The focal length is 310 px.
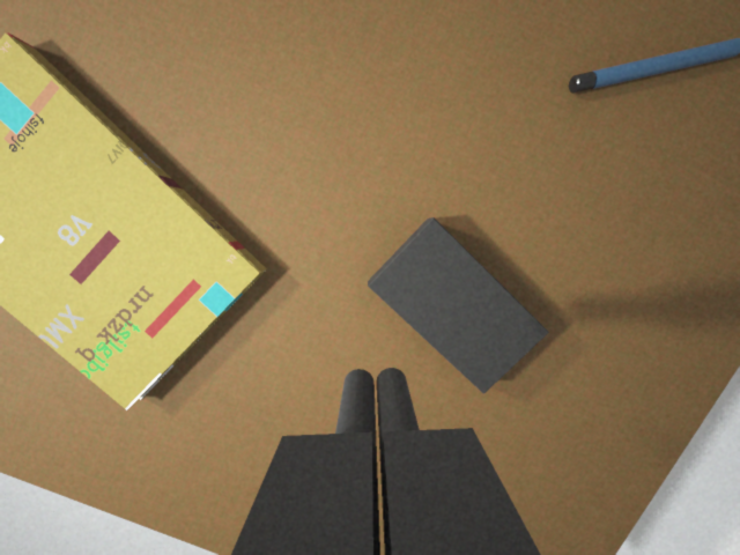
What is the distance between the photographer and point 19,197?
0.708 ft

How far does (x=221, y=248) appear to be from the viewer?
8.75 inches

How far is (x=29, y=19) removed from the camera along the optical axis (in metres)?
0.215

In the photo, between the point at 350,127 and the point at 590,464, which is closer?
the point at 350,127

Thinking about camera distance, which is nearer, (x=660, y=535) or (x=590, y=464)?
(x=590, y=464)

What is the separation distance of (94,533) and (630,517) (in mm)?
1794

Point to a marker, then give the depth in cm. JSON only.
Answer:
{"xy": [655, 65], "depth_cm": 21.3}

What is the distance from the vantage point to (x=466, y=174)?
23.2 centimetres

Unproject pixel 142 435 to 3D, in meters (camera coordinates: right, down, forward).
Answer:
(-0.187, 0.130, 0.259)

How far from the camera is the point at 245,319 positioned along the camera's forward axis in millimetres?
246

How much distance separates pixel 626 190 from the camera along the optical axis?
0.235m

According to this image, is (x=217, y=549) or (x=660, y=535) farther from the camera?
(x=660, y=535)

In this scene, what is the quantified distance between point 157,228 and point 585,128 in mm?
314

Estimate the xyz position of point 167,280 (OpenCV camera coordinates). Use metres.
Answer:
(-0.145, 0.002, 0.225)

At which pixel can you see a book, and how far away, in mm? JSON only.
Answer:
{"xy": [102, 236], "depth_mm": 220}

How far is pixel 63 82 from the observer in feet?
0.687

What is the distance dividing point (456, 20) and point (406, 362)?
0.821 ft

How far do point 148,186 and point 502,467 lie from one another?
0.350 m

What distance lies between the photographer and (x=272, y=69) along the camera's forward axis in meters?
0.221

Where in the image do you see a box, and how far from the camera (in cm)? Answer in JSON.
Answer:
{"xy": [457, 305], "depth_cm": 22.2}
